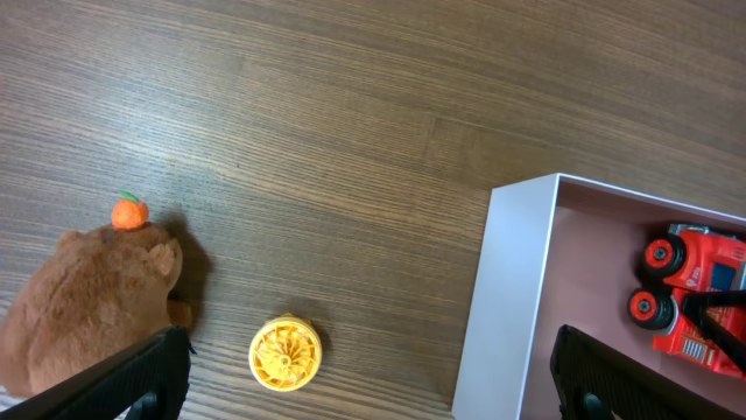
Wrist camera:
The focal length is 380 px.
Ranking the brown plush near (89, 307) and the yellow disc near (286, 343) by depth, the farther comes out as the yellow disc.
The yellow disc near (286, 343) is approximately 5.2 cm in width.
